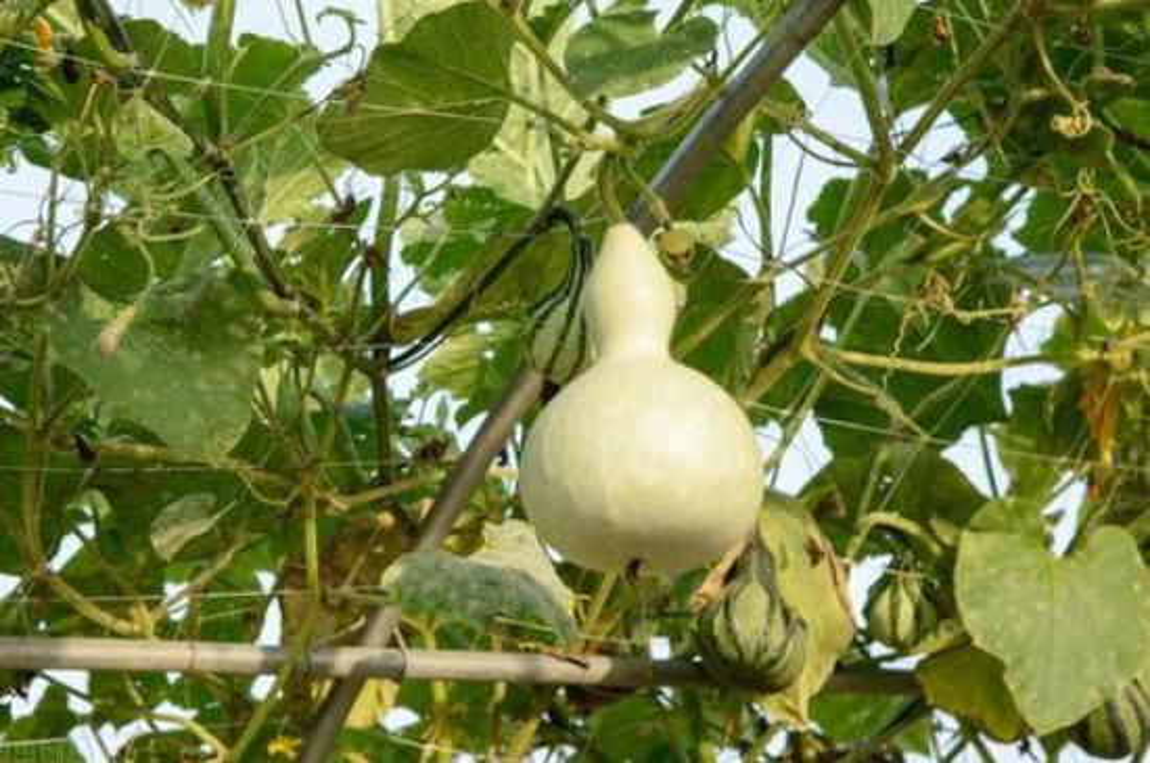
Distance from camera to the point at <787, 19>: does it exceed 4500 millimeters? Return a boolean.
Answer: False
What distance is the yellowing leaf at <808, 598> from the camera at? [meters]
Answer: 3.246 meters
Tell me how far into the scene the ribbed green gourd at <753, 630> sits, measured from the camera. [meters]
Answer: 3.097 meters
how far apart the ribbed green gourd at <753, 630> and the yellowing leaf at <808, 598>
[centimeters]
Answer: 15.8 centimeters
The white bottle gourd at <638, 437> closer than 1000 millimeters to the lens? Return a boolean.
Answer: False
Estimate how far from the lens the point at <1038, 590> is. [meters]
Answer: 3.322 meters
